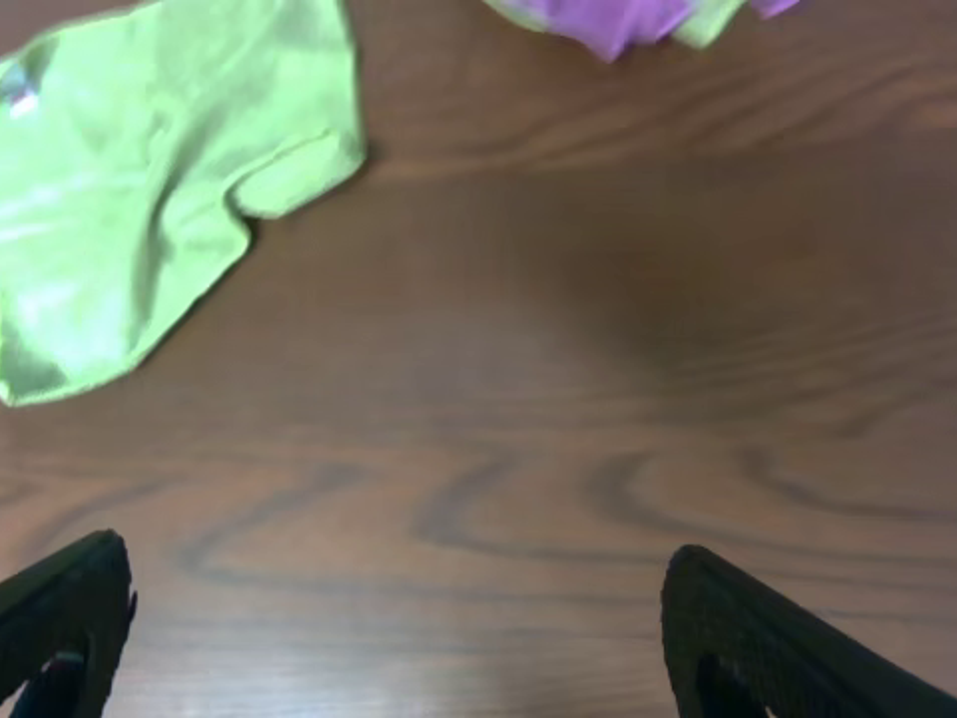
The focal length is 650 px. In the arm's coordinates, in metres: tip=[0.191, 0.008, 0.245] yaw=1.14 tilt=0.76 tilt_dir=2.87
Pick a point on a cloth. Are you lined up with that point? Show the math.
Cloth: at (164, 122)
Going straight down, the gripper lands at: (474, 576)
Offset right in the picture ≈ -0.202 m
Offset up in the picture ≈ 0.296 m
Picture right, in the arm's axes = (cos(yaw), sin(yaw)) = (cos(1.14), sin(1.14)) = (0.418, 0.909)
Picture up, in the arm's axes = (-sin(yaw), cos(yaw)) = (-0.909, 0.418)
Move = offset right × picture right + offset up × picture up = -0.202 × (0.418, 0.909) + 0.296 × (-0.909, 0.418) = (-0.353, -0.060) m
Target = tip + move = (0.191, 0.008) + (-0.353, -0.060) = (-0.162, -0.052) m
Distance to move = √((-0.353)² + (-0.060)²) = 0.358 m
Lined up (within 0.02 m)? 0.358 ≥ 0.02, so no
